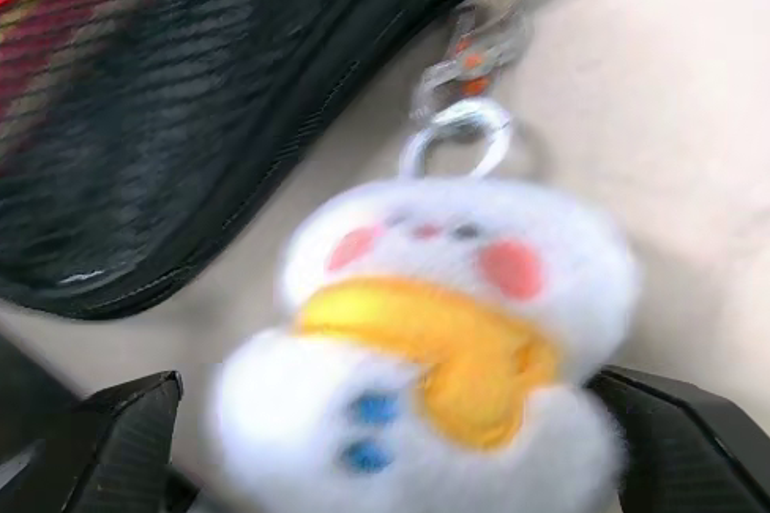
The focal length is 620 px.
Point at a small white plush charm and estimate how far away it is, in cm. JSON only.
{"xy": [428, 387], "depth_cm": 7.9}
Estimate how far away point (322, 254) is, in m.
0.097
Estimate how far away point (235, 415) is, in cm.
8.9
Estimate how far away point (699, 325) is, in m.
0.104
